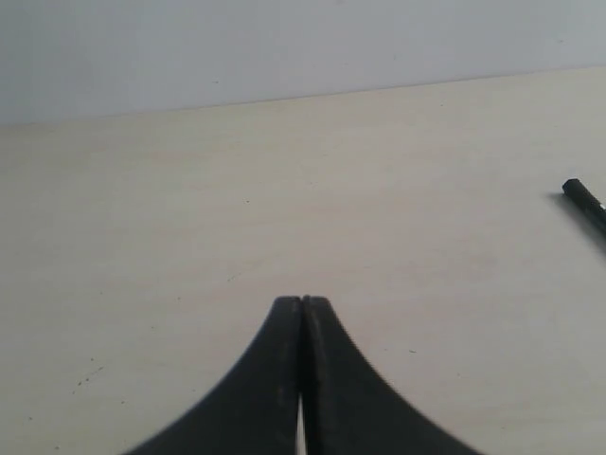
Prompt: Is it the case that the point at <273, 114> lies farther from the camera than the point at <204, 274>?
Response: yep

Prompt: I want the depth gap: how far behind the point at <351, 381> is the point at <414, 322> (mm)?
Response: My estimate is 246 mm.

Prompt: How far is the point at <160, 420> from me, looking through this camera (mm)?
Response: 281 mm.

Prompt: From this vantage point, how far off is the point at <298, 40> (mm)?
Response: It's about 613 mm away.

Prompt: Tell me how far into the scene the point at <44, 48> sits, measured from the camera. (in mm)
Response: 588 mm or so.

